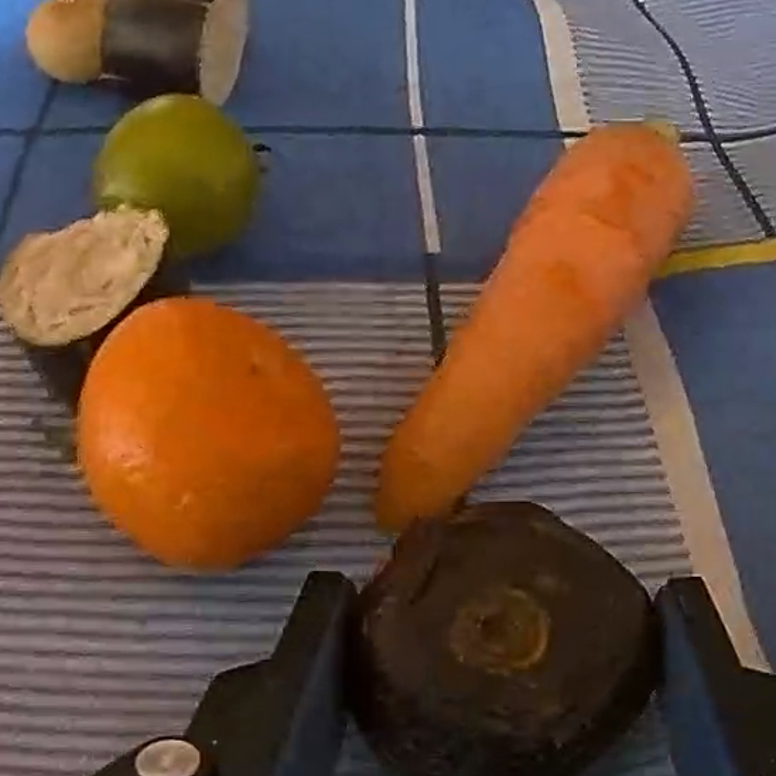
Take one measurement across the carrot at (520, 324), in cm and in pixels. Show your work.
Actual span ~ 2.2 cm
Opposite edges: (477, 298), (587, 365)
Span in the image = sqrt((587 - 477)**2 + (365 - 298)**2) = 129 px
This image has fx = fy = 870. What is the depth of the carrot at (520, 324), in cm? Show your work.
Distance = focal length * actual span / span in the image = 870 * 2.2 / 129 = 14.8 cm
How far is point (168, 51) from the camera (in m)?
0.17
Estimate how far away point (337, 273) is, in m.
0.17
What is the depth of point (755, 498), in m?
0.15
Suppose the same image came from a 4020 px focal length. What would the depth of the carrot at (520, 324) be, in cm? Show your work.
Distance = focal length * actual span / span in the image = 4020 * 2.2 / 129 = 68.6 cm
